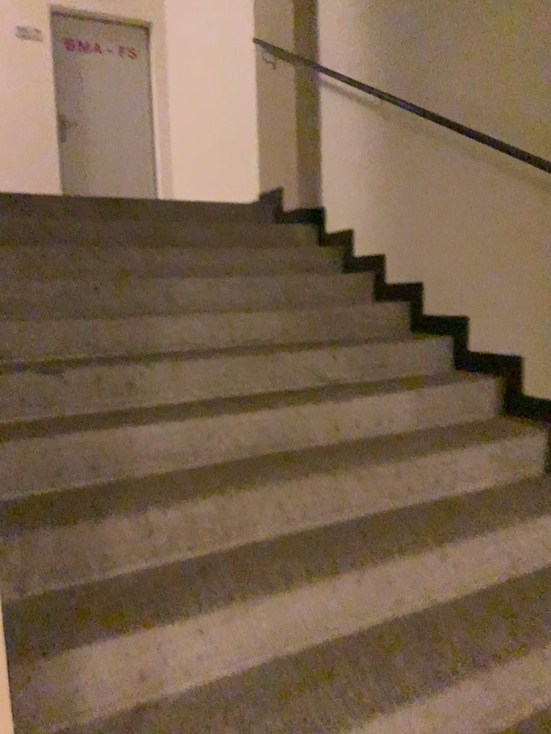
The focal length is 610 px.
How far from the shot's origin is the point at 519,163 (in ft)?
7.97

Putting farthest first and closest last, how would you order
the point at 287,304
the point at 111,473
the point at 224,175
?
the point at 224,175
the point at 287,304
the point at 111,473

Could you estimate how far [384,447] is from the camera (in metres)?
2.19

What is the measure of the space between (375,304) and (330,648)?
6.21ft

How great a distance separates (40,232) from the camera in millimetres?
2996

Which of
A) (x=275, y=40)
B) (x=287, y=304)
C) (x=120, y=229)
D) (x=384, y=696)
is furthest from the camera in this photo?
(x=275, y=40)

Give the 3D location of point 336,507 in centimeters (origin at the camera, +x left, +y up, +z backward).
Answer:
(-19, -45, -186)

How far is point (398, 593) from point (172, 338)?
137cm

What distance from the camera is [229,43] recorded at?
14.9ft

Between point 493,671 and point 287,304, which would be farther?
point 287,304

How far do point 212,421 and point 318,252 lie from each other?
1.81 meters

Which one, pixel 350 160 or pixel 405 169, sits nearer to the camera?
pixel 405 169

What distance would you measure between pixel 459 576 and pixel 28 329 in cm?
176

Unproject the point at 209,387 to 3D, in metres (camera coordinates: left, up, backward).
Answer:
(0.24, -0.10, -2.28)

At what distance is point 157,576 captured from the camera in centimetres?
153

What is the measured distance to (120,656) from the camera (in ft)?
4.35

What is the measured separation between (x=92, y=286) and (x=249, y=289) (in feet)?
2.48

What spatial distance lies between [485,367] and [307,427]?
1.00 meters

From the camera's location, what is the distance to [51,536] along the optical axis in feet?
5.07

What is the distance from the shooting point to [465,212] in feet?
8.98

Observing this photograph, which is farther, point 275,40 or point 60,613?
point 275,40

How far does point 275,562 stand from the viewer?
64.6 inches

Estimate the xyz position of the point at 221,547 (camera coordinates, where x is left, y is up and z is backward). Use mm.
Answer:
(145, -513, -1666)
